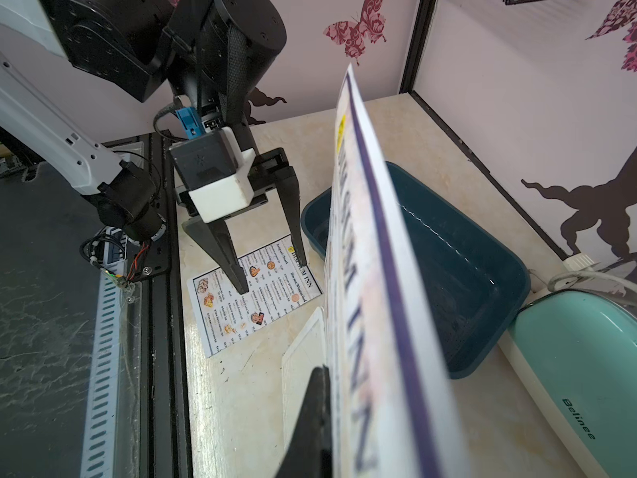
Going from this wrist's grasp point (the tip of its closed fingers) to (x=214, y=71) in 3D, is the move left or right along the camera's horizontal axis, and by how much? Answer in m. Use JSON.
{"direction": "left", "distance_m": 0.090}

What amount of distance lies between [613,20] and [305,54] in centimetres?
60.6

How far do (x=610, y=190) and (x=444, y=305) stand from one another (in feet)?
1.16

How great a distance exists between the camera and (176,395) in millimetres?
418

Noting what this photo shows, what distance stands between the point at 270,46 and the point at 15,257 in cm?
65.4

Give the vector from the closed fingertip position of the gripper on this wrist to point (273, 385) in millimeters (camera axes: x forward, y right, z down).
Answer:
(322, -73, 159)

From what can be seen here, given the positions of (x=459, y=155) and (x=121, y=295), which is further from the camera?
(x=459, y=155)

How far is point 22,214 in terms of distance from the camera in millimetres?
593

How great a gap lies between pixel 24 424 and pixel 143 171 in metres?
0.37

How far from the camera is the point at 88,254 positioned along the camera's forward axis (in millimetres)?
533

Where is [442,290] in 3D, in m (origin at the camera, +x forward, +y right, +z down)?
(0.484, 0.230, 0.088)

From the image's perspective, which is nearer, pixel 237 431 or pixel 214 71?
pixel 214 71

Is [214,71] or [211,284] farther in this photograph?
[211,284]

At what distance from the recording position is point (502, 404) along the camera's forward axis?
1.291ft

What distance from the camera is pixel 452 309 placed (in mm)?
466

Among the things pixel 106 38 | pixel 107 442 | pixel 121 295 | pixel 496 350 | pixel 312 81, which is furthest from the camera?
pixel 312 81

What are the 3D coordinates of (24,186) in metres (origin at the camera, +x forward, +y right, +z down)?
(0.635, -0.660, -0.111)

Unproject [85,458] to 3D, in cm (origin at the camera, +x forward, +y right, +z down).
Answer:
(37.9, -30.6, 26.9)

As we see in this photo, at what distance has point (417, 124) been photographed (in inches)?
29.46

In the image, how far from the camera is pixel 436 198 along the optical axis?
0.51 m

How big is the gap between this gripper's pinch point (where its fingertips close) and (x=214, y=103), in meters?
0.24

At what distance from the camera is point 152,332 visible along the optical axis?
1.526 ft

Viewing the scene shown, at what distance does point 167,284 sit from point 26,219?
35.7cm

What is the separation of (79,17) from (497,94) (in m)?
0.73

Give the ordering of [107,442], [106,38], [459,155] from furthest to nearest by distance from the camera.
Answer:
1. [459,155]
2. [107,442]
3. [106,38]

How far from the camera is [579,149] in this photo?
1.552 feet

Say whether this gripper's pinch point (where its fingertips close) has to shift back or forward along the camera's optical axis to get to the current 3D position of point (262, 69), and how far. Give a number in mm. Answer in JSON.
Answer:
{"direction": "forward", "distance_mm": 124}
